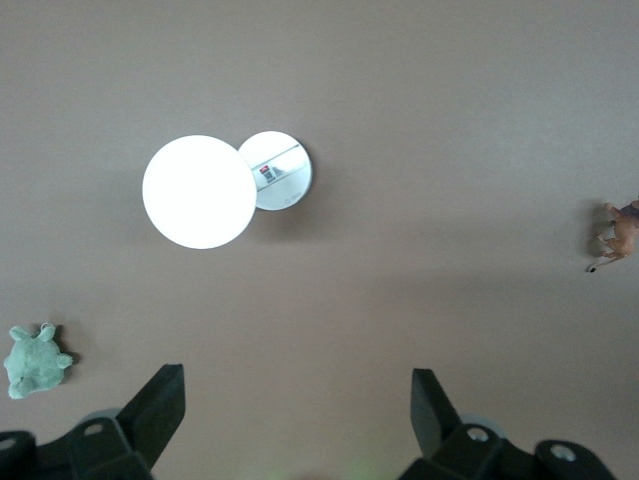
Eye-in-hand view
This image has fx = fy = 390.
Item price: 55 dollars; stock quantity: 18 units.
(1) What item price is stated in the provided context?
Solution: The stated item price is 55 dollars.
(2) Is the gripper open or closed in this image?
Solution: The gripper is open.
(3) what depth is the spot near <621, 237> at
(in millimetres) Digits only.
Solution: 572
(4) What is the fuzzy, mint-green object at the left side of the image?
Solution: It appears to be a small plush toy.
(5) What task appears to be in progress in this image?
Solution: The gripper appears to be positioned to pick up one of the objects on the surface, although the exact task is not clear.
(6) In this picture, how far from the camera is the point at <55, 122> (millimetres)? Digits only.
Solution: 616
